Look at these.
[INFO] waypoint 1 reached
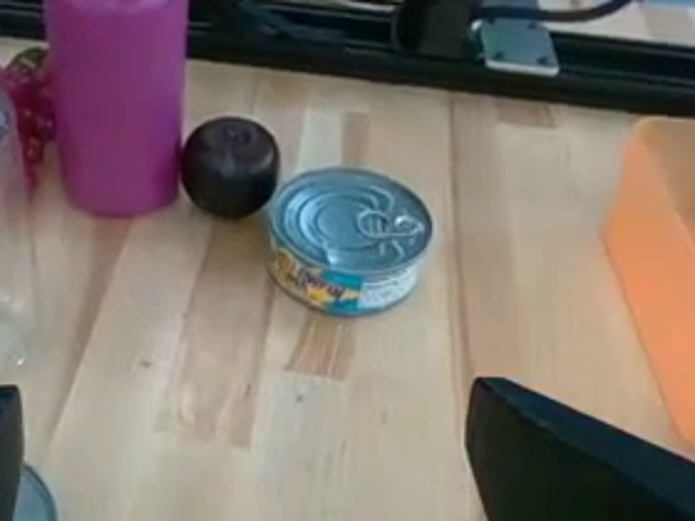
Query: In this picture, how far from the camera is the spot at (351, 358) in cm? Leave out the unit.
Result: 40.6
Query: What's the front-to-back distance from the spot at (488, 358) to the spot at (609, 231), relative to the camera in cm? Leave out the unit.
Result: 7.7
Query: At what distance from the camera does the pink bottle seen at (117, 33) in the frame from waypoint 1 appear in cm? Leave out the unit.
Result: 37.7
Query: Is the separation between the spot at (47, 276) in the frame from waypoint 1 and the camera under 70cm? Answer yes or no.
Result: yes
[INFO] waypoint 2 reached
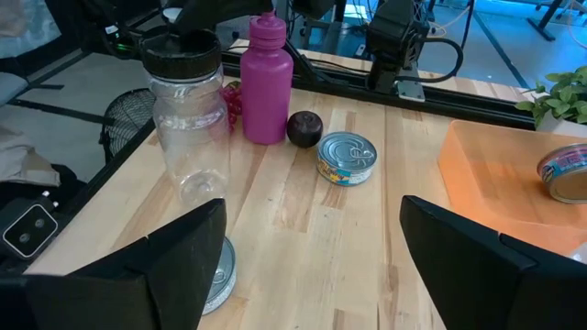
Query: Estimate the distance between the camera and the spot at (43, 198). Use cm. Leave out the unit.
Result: 31.7
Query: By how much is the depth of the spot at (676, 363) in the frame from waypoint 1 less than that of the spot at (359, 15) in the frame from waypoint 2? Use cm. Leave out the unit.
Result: 262.5
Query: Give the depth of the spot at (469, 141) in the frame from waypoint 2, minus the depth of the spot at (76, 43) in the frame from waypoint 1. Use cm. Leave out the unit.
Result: 8.6
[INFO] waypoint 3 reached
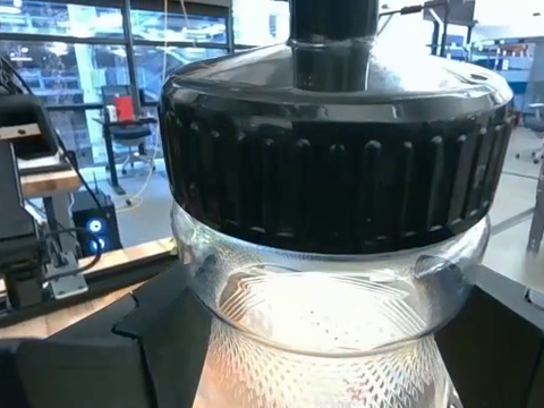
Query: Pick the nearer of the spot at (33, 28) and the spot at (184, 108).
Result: spot at (184, 108)
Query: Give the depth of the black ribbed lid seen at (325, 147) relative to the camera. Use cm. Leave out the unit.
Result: 5.4
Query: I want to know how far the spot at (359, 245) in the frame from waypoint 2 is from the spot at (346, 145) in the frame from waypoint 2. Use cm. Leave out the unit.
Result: 14.6
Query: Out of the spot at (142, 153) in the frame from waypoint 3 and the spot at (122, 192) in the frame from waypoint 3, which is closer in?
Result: spot at (122, 192) in the frame from waypoint 3
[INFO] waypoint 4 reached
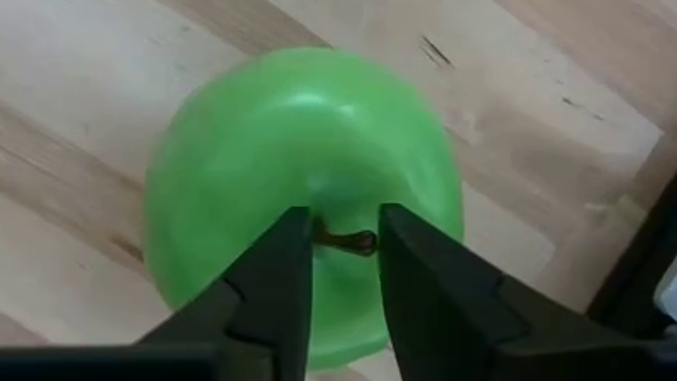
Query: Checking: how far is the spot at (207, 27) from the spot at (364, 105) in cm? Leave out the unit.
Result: 8.0
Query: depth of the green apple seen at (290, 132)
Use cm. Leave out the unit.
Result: 11.3
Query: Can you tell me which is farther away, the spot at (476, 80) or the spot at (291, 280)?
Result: spot at (476, 80)
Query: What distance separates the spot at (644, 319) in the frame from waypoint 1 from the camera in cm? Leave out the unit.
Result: 44.7
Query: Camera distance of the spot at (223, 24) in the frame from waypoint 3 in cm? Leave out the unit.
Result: 498.9
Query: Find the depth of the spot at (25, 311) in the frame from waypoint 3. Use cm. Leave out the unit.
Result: 61.7
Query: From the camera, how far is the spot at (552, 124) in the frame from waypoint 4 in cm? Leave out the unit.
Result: 19.3
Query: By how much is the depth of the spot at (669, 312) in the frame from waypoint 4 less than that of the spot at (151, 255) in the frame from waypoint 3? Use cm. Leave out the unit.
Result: 61.0
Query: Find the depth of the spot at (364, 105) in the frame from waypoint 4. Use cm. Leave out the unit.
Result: 11.6
